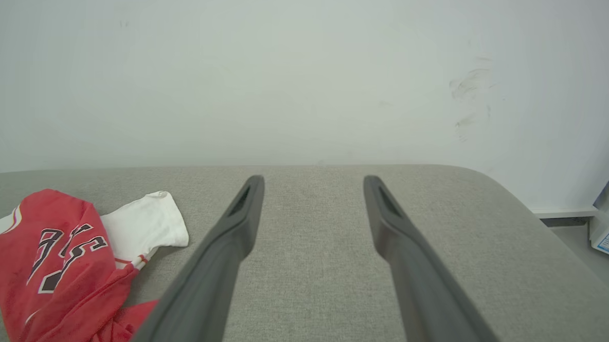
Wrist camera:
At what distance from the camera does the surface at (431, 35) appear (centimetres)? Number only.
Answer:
50.1
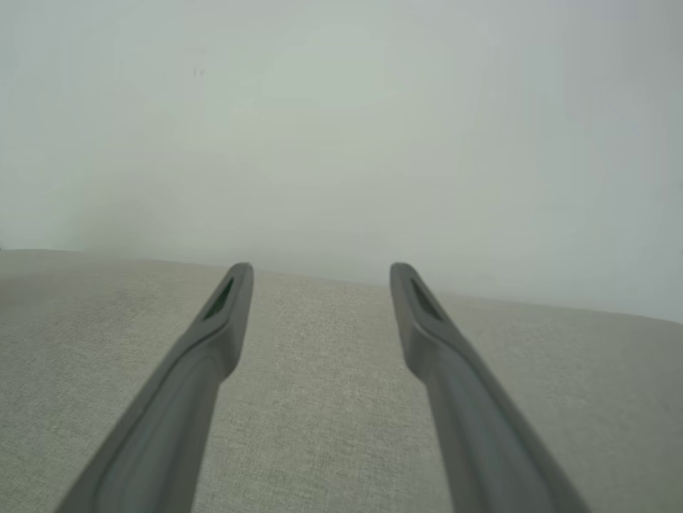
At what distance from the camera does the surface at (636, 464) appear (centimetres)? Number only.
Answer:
24.6
